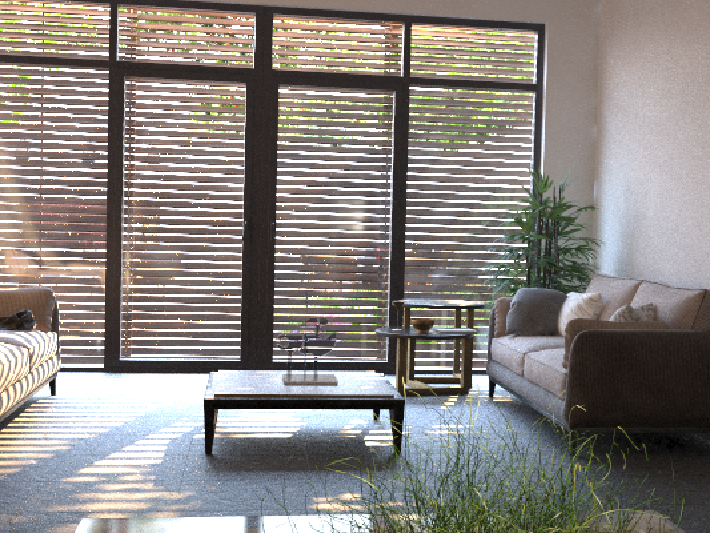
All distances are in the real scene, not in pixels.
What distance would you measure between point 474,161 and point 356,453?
4.03 meters

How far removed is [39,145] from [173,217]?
114 cm

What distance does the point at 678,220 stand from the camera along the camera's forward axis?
767cm

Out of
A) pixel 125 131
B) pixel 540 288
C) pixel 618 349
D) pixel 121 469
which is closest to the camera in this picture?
pixel 121 469

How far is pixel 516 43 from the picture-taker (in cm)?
971

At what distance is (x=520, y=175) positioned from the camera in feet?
32.0

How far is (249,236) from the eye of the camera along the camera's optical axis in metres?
9.49

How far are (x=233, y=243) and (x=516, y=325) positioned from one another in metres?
2.65

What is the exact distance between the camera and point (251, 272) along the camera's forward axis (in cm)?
951

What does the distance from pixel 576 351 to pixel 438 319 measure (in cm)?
352

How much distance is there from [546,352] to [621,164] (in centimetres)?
238

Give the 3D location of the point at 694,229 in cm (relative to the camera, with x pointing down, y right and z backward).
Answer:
(-24, 217, -738)

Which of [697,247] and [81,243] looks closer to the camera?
[697,247]

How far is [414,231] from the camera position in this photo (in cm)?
969

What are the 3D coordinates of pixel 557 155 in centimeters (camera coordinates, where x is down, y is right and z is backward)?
(-91, 166, -959)

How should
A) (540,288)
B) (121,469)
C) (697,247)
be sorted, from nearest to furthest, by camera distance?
(121,469) < (697,247) < (540,288)

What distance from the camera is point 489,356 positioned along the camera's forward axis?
27.6 ft

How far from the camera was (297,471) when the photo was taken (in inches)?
229

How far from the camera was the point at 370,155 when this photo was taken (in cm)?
963

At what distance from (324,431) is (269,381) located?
47 cm

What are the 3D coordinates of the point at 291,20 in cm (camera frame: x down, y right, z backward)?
(-196, -50, -953)
